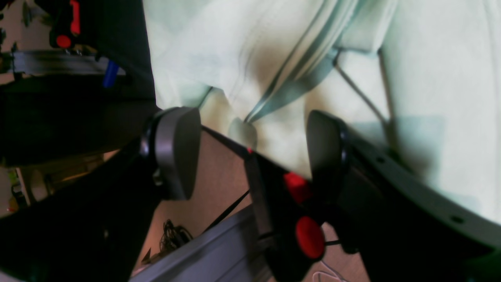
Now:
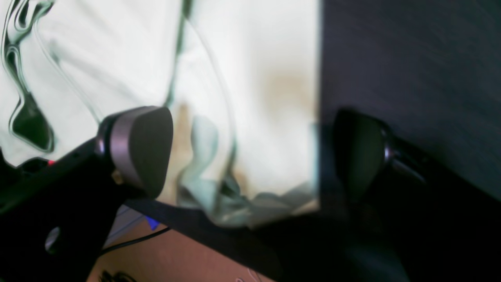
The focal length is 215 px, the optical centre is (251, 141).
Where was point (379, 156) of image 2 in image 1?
on the gripper
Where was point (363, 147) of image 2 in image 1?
on the gripper
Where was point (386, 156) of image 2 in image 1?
on the gripper
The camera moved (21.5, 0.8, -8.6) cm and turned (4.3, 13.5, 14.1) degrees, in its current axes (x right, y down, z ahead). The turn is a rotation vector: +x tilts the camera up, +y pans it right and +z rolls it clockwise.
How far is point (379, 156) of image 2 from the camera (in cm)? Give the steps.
Same point in image 1: it moves with the camera, so can't triangulate
Depth by eye ≈ 6.4 cm
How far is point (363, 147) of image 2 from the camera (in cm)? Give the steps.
Same point in image 1: it moves with the camera, so can't triangulate
Depth by eye ≈ 7.3 cm
